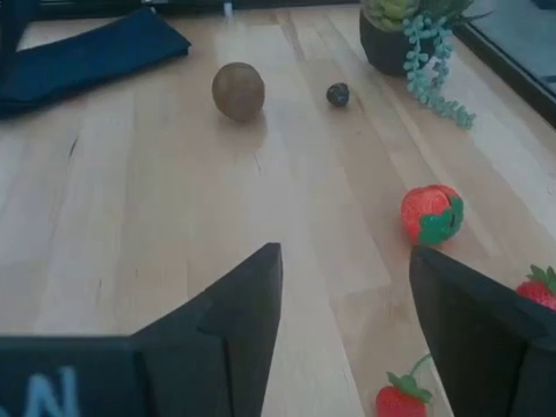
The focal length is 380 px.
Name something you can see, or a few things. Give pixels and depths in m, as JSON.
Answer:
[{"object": "strawberry", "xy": [433, 217], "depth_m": 0.256}, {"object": "small dark berry", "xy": [338, 93], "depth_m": 0.389}]

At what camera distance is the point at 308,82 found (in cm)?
43.0

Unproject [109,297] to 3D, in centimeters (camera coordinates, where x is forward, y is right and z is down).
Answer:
(25.6, -11.0, 5.8)

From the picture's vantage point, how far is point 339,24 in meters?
0.537

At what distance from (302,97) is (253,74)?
7.1 centimetres

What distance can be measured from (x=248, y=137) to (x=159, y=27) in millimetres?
229

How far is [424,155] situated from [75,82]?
1.190 feet

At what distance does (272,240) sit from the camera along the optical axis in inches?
11.15

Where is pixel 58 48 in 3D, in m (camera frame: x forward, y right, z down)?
(0.449, -0.249, -0.183)

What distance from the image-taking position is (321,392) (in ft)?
0.696

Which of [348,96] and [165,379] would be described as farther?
[348,96]

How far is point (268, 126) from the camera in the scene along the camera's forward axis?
376mm

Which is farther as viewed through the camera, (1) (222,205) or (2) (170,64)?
(2) (170,64)

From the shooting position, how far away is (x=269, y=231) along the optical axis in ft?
0.946

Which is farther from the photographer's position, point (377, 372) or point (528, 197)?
point (528, 197)

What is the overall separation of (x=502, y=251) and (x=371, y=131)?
165mm

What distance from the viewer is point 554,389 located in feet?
0.158

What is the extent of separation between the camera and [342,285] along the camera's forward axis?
257mm
